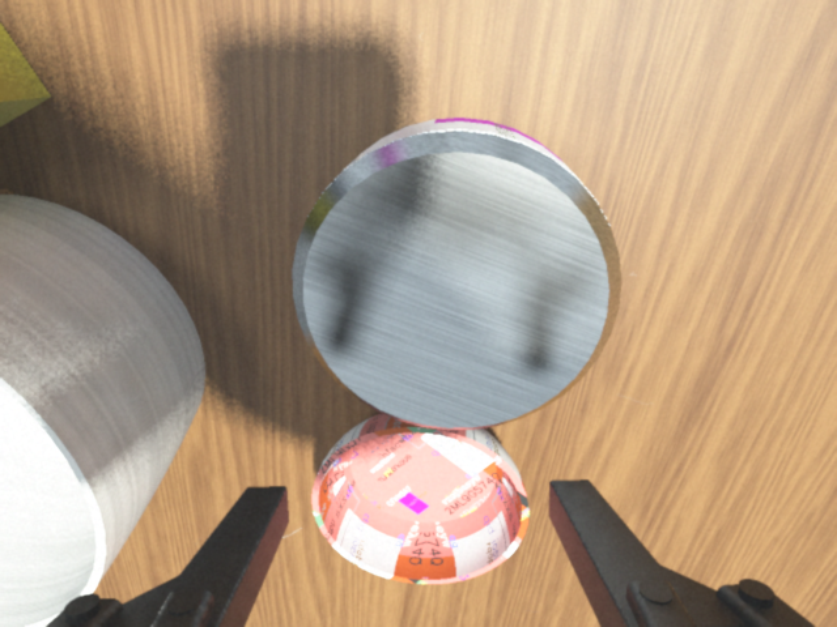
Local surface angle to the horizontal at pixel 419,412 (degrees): 0°
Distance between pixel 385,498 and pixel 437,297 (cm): 10.9 centimeters
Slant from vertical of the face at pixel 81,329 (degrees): 4°
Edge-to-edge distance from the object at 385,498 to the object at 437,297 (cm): 0.5 centimeters
